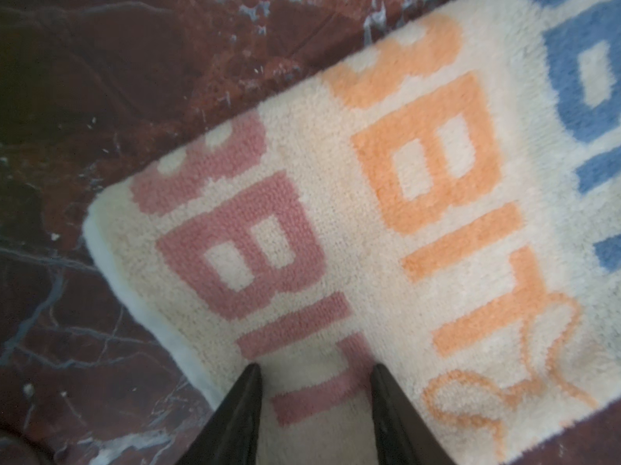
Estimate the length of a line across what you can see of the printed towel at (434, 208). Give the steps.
True size ≈ 14.7 cm
Edges: (352, 56), (555, 432)
Size in the image = √((555 − 352)² + (432 − 56)²) = 427 px
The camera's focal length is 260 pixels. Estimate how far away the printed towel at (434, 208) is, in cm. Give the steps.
Depth = focal length × true size ÷ size in the image = 260 × 14.7 ÷ 427 = 9.0 cm
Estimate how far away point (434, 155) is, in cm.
8.1
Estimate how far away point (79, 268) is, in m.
0.099
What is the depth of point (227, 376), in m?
0.092
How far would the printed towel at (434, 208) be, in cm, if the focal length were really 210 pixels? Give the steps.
Depth = focal length × true size ÷ size in the image = 210 × 14.7 ÷ 427 = 7.2 cm
